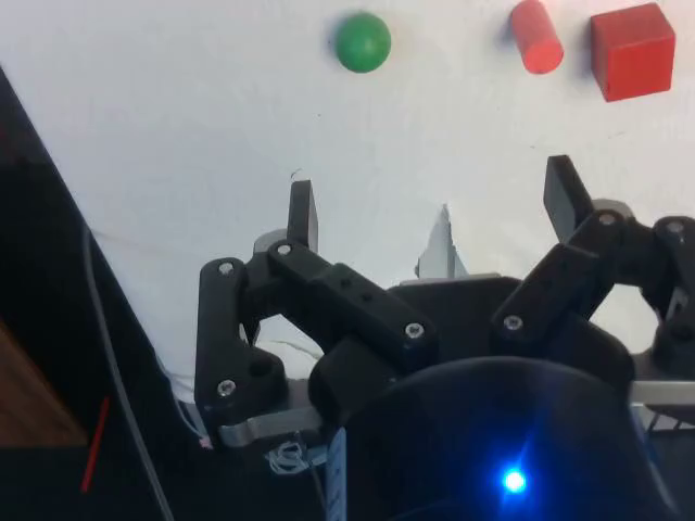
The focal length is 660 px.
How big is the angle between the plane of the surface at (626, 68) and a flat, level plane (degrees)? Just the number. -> 3
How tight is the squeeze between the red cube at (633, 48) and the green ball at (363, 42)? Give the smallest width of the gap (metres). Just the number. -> 0.156
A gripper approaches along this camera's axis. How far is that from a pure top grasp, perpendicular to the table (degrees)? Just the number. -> 47
